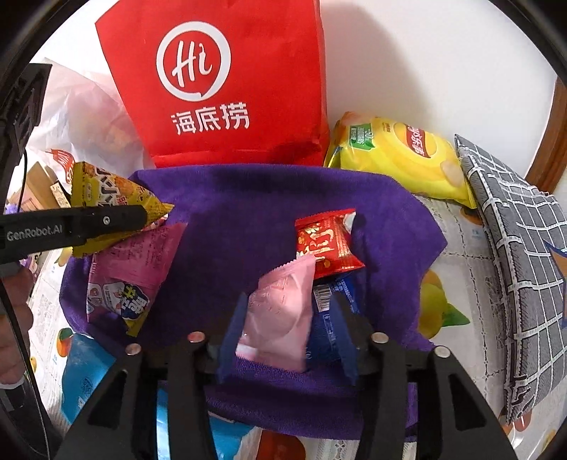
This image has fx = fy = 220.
- As seen in the photo, which lies farther from the camera: the cloth at (230, 212) or the spot at pixel (285, 108)?
- The cloth at (230, 212)
- Tell me how far it is between the red packet at (326, 244) and the spot at pixel (373, 216). Roughly is fine.
- Around 56 mm
- Check whether the camera can see a pale pink packet. (Y/N)
- Y
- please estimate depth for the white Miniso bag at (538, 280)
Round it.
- I'd need a view that shows the white Miniso bag, and this one doesn't.
- Compute the depth of the yellow chips bag at (400, 155) in camera coordinates. Roughly is fine.
- Around 197 mm
